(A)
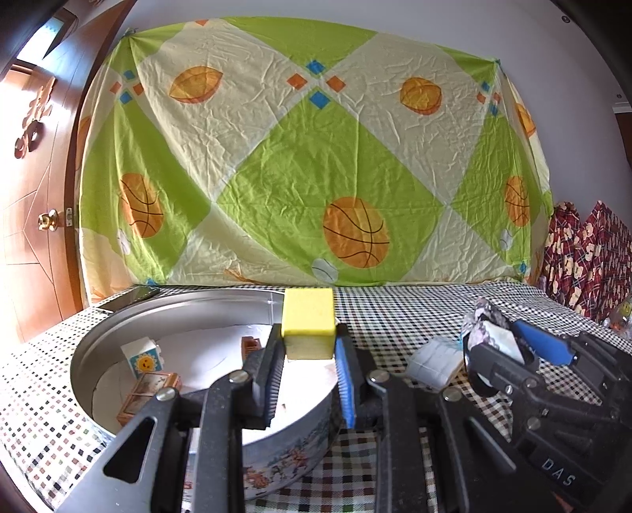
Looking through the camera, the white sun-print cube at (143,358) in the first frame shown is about 0.20 m away.
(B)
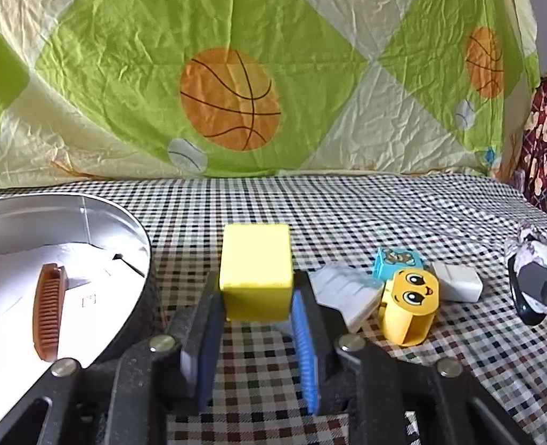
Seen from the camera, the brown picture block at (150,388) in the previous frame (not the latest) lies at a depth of 0.16 m.
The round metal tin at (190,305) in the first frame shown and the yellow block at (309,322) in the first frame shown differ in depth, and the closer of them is the yellow block.
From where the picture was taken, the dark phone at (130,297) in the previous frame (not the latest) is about 0.43 m away.
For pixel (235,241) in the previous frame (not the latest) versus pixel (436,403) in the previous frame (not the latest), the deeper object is pixel (235,241) in the previous frame (not the latest).
